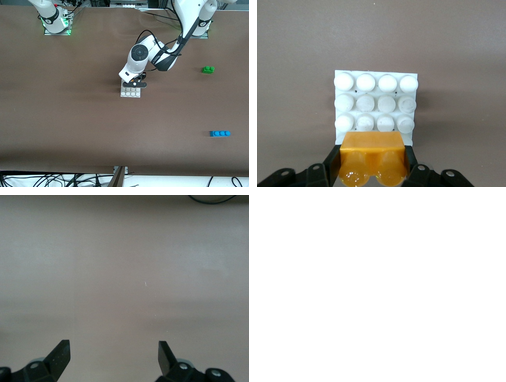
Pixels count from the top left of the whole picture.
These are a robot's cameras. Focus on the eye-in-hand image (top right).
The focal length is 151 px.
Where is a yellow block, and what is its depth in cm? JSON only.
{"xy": [373, 155], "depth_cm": 14.1}
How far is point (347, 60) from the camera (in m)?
0.231
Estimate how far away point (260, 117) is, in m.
0.239
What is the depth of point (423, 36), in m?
0.230
